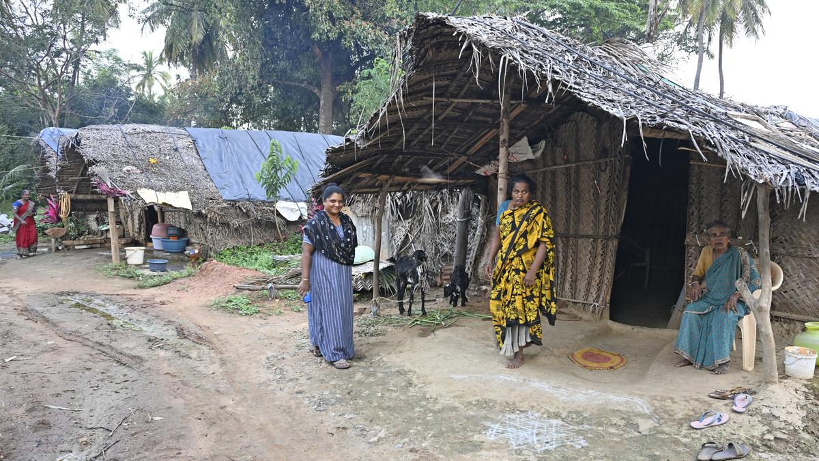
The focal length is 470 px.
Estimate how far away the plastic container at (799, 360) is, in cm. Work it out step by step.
Opposite edges: (783, 355), (818, 355)
Actual span ≈ 26.1 cm
Span in the image = 818 - 783 = 35 px
Distance = focal length × actual span / span in the image = 470 × 26.1 / 35 = 350.5 cm
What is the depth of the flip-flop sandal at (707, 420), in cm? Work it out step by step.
Opposite edges: (689, 423), (728, 415)
Actual span ≈ 25.6 cm
Span in the image = √((728 - 689)² + (423 - 415)²) = 40 px
Distance = focal length × actual span / span in the image = 470 × 25.6 / 40 = 300.8 cm
